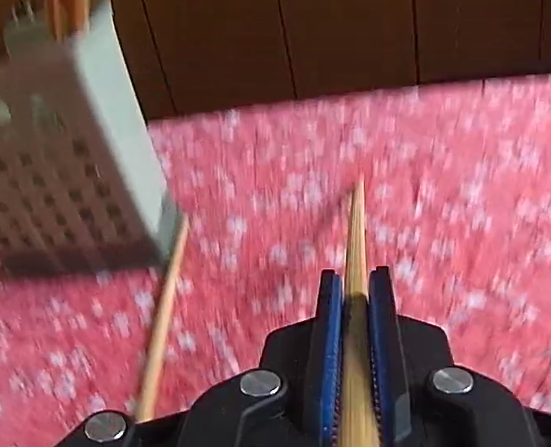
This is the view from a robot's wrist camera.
- Which is further off, pixel <271, 142> or pixel <330, 286>?
- The farther one is pixel <271, 142>.
- What's the depth to pixel <237, 419>?
- Close to 7.4 cm.
- Tell which is farther away: pixel <63, 58> or pixel <329, 349>.
- I think pixel <63, 58>.
- For this image, determine the depth of pixel <413, 164>.
- Roughly 31.5 cm.
- Estimate how far from the lens pixel <242, 26> is.
- Estimated at 131.3 cm.
- What distance separates pixel <329, 349> from pixel <237, 419>?
- Estimated: 2.5 cm.
